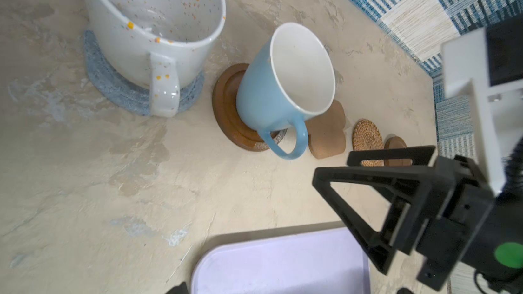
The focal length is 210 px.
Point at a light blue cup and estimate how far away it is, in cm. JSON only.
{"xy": [280, 102], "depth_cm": 19.6}
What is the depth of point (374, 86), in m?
0.495
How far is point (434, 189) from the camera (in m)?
0.114
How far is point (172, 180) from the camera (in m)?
0.228
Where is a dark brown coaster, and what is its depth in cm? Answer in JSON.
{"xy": [240, 133], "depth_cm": 26.8}
